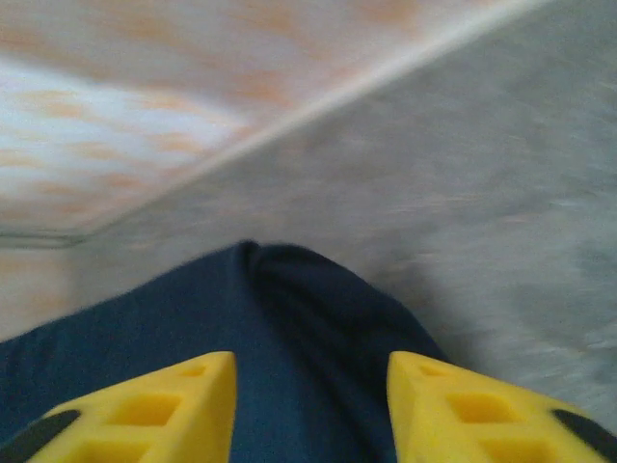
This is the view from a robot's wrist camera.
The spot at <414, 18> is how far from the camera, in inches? 11.8
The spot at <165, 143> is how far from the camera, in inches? 17.4
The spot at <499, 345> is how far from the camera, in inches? 9.8
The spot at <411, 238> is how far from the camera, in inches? 11.5
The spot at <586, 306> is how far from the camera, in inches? 8.8
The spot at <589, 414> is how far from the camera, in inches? 8.6
